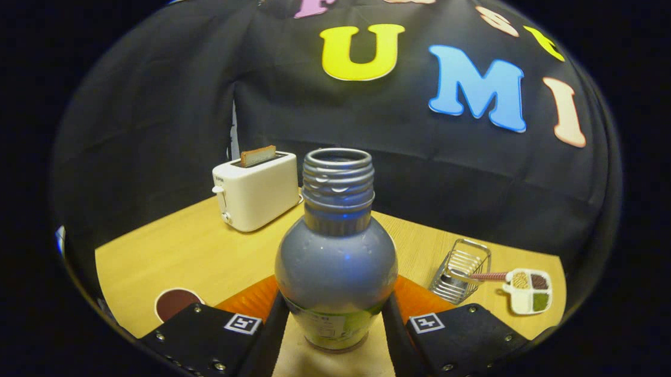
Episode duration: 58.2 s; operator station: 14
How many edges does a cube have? Twelve edges
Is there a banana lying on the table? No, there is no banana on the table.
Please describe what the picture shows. A gripper holds a grey bottle without a cap above a wooden table, with a white appliance, a wire basket and a sectioned dish around it and colourful letters on a black cloth behind.
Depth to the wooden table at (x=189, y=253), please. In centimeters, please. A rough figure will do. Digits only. 35
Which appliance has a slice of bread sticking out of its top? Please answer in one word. Toaster
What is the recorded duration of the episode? 58.2 s
